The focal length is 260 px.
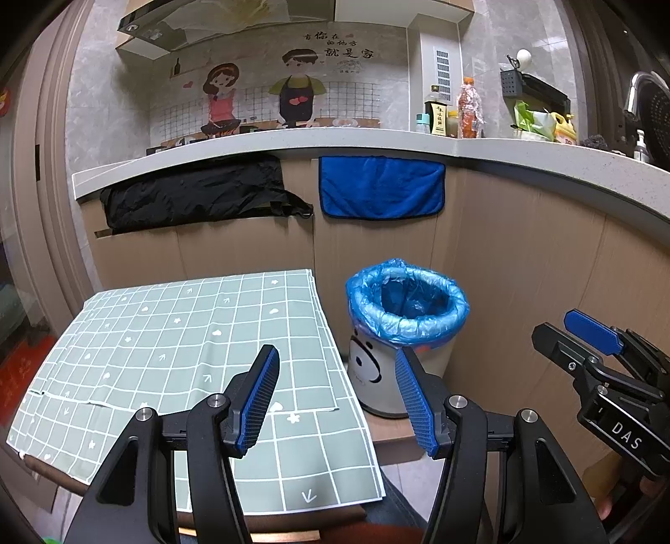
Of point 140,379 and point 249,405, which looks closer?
point 249,405

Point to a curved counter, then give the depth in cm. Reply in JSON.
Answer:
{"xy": [460, 146], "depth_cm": 56.3}

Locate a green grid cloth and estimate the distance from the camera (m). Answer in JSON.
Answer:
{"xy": [188, 334], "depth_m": 0.371}

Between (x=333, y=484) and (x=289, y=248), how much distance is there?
614mm

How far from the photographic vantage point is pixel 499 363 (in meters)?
0.494

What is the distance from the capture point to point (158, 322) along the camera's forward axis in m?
0.393

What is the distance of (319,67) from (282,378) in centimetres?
125.6

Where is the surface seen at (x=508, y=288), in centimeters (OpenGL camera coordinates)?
(38.0, -1.4, -47.3)

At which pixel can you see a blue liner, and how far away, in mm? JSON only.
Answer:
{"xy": [406, 301], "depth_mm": 614}

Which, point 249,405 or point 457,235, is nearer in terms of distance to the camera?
point 249,405

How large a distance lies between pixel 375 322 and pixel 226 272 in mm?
513

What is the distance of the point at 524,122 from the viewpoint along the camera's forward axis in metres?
0.555

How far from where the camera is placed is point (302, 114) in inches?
39.24

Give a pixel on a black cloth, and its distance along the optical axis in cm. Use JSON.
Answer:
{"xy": [193, 193], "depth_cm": 60.8}

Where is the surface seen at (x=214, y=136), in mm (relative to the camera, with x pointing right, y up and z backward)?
(-591, 709, -1008)

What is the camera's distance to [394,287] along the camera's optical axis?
1.930 ft

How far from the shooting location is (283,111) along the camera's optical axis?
98.3cm

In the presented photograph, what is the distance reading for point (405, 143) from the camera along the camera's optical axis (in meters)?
0.576

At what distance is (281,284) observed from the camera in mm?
503

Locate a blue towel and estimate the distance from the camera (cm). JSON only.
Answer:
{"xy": [381, 188], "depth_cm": 64.0}

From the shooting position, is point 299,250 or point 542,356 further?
point 299,250

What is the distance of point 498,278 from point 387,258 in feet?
1.083
